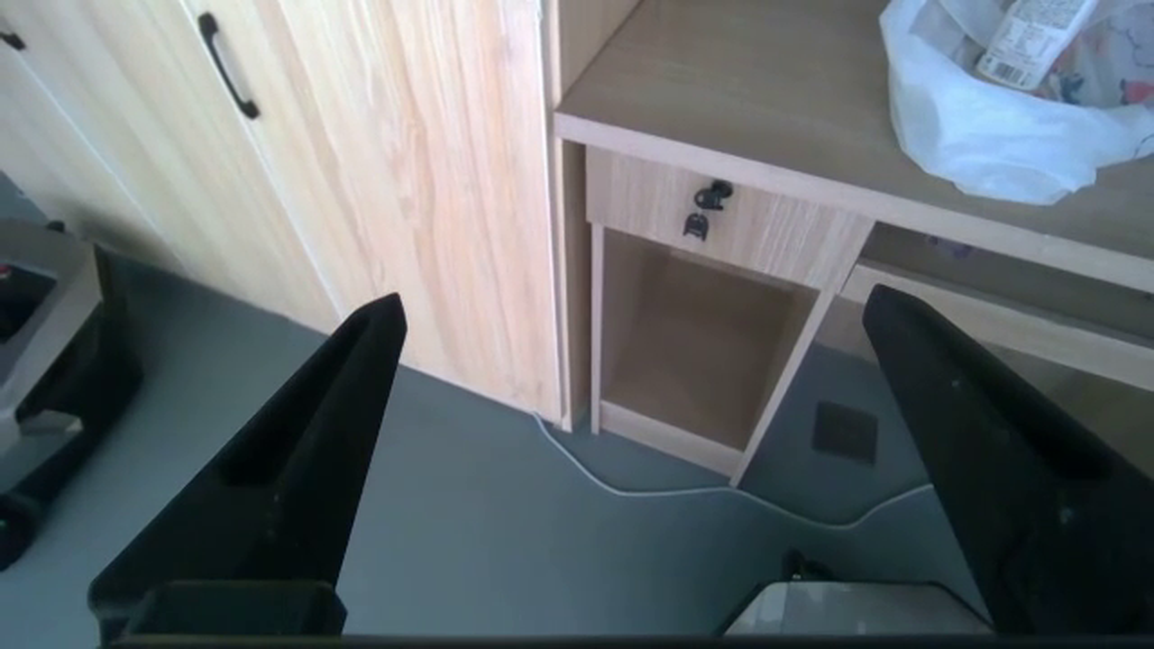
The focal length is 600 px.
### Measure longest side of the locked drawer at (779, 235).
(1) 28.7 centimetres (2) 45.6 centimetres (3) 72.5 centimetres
1

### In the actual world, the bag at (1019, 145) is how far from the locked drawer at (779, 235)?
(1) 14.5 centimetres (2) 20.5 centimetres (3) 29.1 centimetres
2

